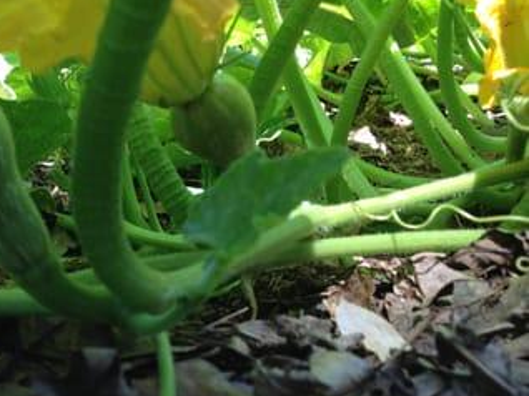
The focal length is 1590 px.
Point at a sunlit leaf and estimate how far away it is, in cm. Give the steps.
Position in the image: (258, 197)
Endpoints: (187, 235), (345, 150)
Size in pixels = sqrt((345 - 187)^2 + (235 - 150)^2) = 179 px
True size ≈ 6.0 cm
Distance = focal length * true size / size in pixels = 1590 * 6.0 / 179 = 53.3 cm
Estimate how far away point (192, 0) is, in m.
0.570
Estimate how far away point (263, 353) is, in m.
0.651
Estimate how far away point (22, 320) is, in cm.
64.0
